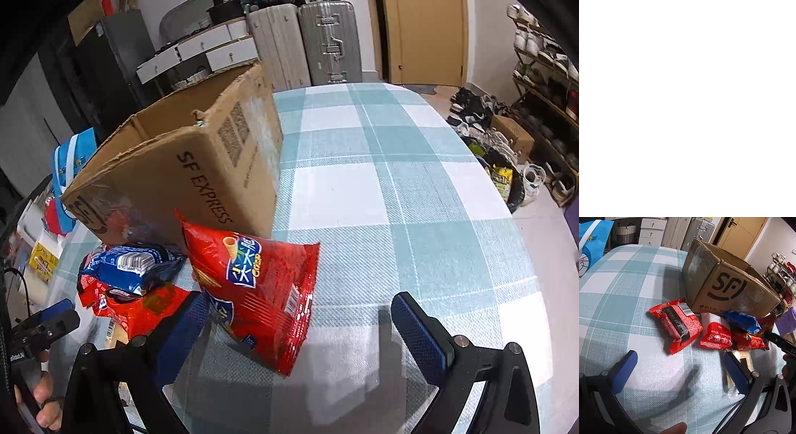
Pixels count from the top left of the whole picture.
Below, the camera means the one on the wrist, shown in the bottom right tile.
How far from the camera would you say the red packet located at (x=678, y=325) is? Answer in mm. 155 mm
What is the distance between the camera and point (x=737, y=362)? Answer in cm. 8.8 cm
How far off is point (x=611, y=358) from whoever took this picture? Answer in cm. 12.1 cm
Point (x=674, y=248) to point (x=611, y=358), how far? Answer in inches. 77.8 in
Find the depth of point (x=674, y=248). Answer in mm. 1464 mm
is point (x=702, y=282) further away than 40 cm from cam no
